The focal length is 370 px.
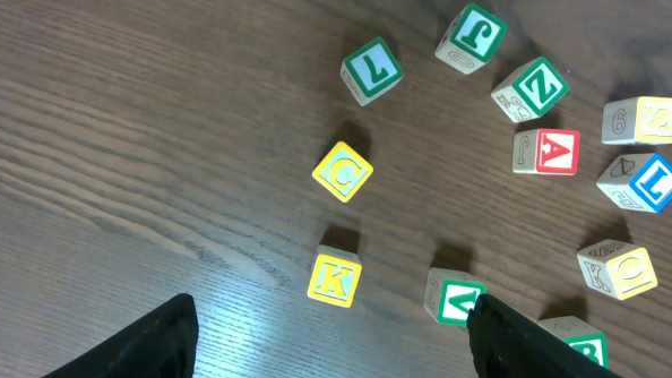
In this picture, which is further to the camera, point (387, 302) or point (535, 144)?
point (387, 302)

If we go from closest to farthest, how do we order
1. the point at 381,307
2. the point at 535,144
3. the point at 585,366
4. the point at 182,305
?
the point at 585,366, the point at 182,305, the point at 535,144, the point at 381,307

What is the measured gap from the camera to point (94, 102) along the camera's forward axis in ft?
0.846

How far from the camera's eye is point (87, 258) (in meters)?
0.262

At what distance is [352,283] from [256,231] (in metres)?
0.080

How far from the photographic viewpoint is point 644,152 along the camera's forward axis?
282 millimetres

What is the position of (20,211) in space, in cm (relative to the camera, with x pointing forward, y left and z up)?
(25.8, 22.6, -1.6)

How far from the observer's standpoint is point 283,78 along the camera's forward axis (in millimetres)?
265

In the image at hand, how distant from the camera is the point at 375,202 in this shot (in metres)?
0.272

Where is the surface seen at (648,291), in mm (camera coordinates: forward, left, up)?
(286, -243, -80)

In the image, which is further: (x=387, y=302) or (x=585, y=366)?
(x=387, y=302)

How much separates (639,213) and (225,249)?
1.037 feet

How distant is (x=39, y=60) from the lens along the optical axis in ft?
0.836

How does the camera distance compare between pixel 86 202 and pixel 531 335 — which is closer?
pixel 531 335

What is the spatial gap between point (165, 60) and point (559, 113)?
0.293 m

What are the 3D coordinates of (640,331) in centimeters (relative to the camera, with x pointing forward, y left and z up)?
(28.7, -23.8, -11.1)

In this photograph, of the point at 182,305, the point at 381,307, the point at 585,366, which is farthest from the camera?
the point at 381,307

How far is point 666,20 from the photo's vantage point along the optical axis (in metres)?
0.279

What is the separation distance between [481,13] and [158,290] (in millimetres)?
295

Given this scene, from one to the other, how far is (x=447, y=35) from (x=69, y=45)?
267mm

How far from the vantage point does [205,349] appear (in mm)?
269

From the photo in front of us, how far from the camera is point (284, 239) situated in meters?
0.269

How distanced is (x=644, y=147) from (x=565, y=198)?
0.241 ft
